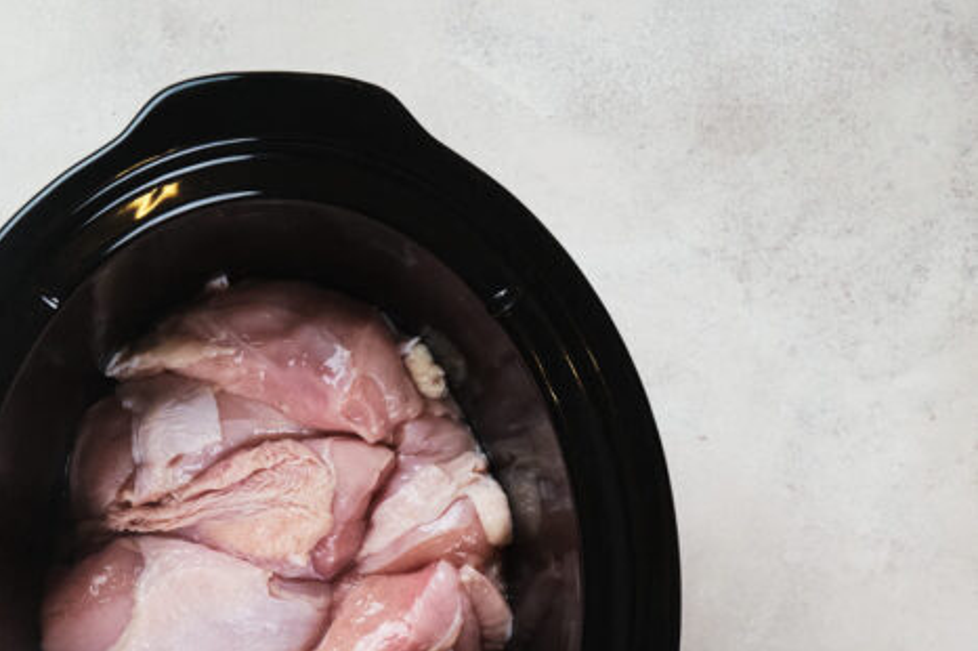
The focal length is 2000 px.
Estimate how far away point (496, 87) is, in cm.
77.8
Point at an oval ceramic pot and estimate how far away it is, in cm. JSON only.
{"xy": [9, 530], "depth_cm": 66.3}
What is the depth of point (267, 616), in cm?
66.3
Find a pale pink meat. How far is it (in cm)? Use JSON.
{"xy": [278, 591], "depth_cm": 66.4}
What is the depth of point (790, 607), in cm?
78.9
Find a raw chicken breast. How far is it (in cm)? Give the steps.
Location: (286, 355)
Edge pixels: (114, 355), (414, 385)
Span in the image = sqrt((414 - 114)^2 + (385 - 355)^2) = 301 px
True span: about 10.1 cm
Depth = focal length * true span / span in the image = 2000 * 10.1 / 301 = 67.1 cm
